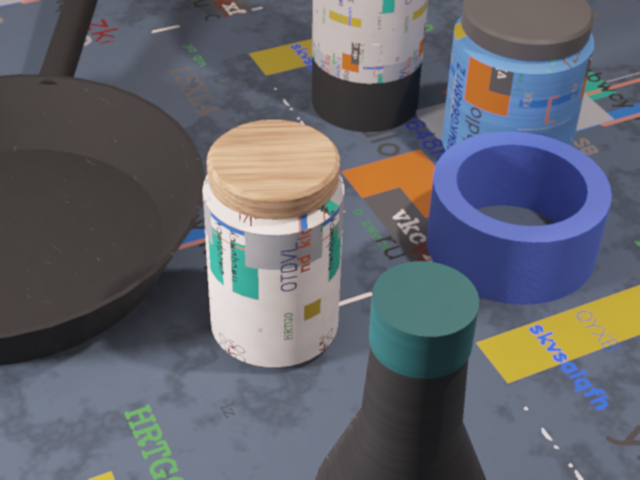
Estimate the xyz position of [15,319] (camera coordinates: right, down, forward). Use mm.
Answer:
(-169, 44, 615)

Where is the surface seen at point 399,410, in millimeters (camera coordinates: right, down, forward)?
(23, 49, 321)

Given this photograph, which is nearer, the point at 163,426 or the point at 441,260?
the point at 163,426

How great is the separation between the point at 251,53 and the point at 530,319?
1.064 feet

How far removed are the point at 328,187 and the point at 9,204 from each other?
253mm

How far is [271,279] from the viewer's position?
54.8cm

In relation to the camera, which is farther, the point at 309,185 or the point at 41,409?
the point at 41,409

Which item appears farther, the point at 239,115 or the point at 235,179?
the point at 239,115

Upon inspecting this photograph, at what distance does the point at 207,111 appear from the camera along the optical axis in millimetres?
776

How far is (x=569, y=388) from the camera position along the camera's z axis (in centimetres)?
59.1

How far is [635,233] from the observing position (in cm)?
68.7

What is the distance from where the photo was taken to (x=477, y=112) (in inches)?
27.19

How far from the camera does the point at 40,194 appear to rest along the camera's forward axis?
27.45 inches

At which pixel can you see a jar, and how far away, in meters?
(518, 68), 0.660 meters

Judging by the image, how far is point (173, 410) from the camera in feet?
1.884

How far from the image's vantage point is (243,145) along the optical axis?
54.7cm

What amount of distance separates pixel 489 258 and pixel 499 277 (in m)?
0.014

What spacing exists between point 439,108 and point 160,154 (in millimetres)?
209
